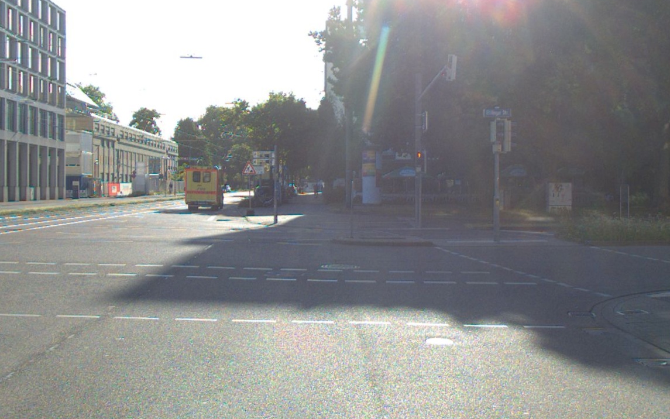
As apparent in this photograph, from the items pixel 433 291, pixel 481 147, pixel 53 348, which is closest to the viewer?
pixel 53 348

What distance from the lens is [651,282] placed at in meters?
16.3

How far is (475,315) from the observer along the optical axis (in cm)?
1214

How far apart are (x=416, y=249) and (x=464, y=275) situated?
5.96 meters

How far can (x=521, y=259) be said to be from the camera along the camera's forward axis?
20.6m

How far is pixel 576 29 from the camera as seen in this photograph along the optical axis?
4220 centimetres

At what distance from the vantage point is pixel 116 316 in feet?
37.5

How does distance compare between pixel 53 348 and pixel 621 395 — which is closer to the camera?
pixel 621 395

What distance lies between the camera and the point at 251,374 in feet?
26.5

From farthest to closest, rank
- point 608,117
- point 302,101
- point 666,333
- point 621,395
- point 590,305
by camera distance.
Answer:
point 302,101
point 608,117
point 590,305
point 666,333
point 621,395

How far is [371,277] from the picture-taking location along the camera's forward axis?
16947 mm

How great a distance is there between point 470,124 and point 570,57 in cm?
534

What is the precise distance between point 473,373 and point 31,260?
12814 mm

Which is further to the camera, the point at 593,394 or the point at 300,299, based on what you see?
the point at 300,299

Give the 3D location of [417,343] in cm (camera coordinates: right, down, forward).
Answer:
(87, 135, 999)

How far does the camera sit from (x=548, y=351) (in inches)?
375

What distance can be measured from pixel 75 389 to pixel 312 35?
151 ft

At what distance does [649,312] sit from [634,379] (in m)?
4.24

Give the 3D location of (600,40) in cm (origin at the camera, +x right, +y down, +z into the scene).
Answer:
(1187, -718, 4195)

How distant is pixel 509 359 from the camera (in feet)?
29.5

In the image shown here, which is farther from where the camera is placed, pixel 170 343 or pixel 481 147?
pixel 481 147

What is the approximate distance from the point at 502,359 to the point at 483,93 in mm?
35341

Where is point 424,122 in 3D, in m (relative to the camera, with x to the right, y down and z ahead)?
(4.29, -4.00, 45.15)
